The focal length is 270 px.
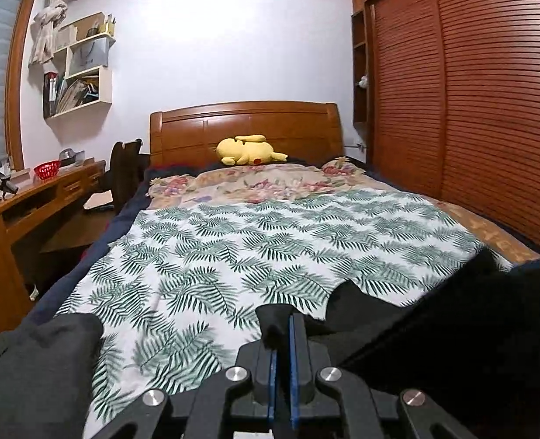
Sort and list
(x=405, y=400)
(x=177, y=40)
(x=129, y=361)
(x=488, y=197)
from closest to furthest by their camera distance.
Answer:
(x=405, y=400)
(x=129, y=361)
(x=488, y=197)
(x=177, y=40)

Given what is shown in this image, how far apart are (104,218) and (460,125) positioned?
6.028 ft

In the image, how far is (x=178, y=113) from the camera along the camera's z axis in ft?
5.98

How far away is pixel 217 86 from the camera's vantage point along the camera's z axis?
1.85m

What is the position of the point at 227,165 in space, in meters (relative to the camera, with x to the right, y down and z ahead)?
(-0.273, -0.354, 1.704)

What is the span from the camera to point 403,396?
5.8 centimetres

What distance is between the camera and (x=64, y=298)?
49.7cm

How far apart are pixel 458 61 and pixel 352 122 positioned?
4.214 feet

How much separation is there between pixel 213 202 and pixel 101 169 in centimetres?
122.8

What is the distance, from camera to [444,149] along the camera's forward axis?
1.08 meters

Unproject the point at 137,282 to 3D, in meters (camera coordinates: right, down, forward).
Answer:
(-0.312, 0.138, 0.564)

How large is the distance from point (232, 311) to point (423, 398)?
45.8 centimetres

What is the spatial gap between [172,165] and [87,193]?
639 mm

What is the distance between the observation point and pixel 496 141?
762 millimetres

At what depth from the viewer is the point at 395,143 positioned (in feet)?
4.94

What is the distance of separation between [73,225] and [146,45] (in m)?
1.44

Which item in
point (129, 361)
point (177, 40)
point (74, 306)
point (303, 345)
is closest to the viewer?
point (303, 345)

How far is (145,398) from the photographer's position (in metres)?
0.06

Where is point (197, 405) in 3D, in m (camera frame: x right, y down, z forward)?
(-0.021, 0.050, 0.059)

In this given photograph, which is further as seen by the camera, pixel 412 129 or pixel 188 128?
pixel 188 128

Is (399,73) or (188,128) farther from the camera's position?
(188,128)

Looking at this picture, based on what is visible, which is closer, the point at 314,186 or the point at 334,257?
the point at 334,257

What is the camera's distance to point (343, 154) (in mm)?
2094
